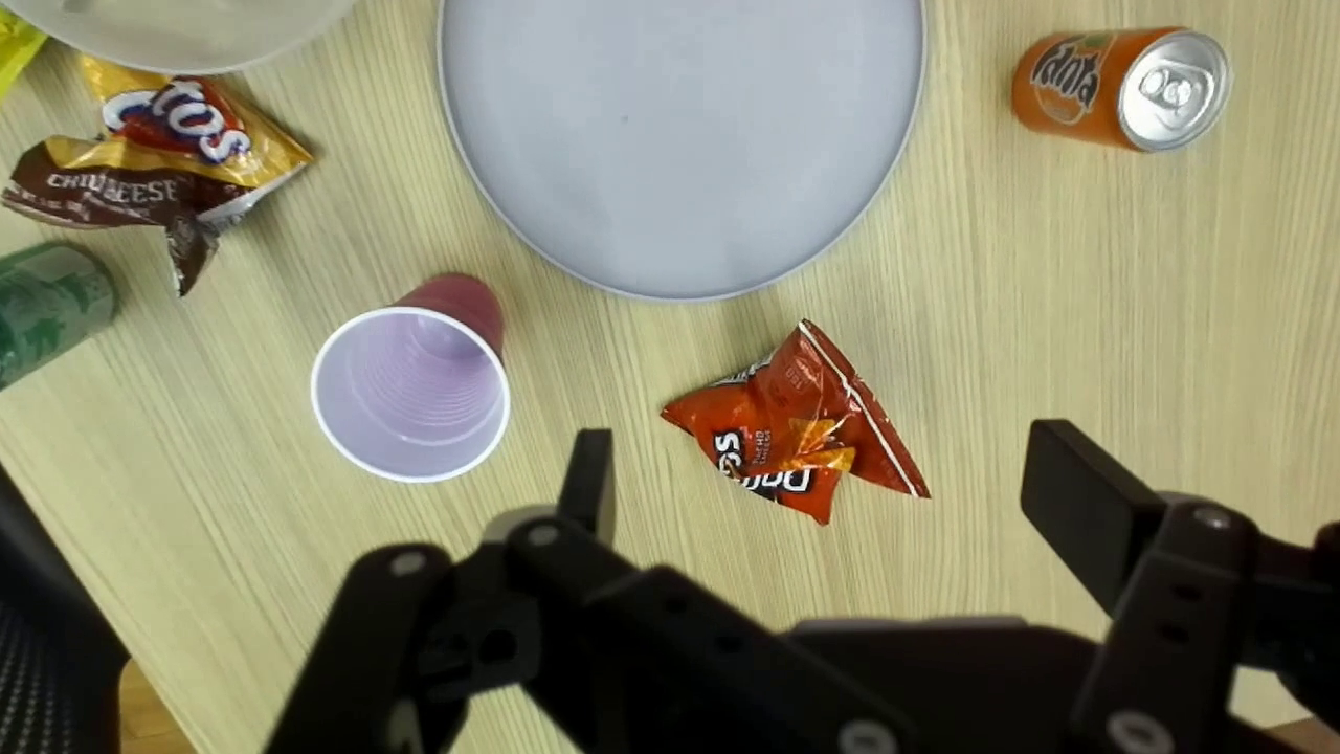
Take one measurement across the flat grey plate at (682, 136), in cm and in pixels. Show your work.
Actual span ≈ 25.3 cm
Edges: (460, 151), (901, 151)
Span in the image = 901 − 460 = 441 px
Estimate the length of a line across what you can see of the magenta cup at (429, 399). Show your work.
Actual span ≈ 9.0 cm
Edges: (313, 370), (507, 419)
Span in the image = √((507 − 313)² + (419 − 370)²) = 200 px
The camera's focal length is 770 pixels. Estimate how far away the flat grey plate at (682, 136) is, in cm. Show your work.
Distance from the camera = focal length × actual span ÷ span in the image = 770 × 25.3 ÷ 441 = 44.2 cm
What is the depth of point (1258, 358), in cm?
52.7
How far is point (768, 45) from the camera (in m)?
0.425
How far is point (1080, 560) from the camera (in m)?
0.141
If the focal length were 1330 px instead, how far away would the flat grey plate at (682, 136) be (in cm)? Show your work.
Distance from the camera = focal length × actual span ÷ span in the image = 1330 × 25.3 ÷ 441 = 76.3 cm
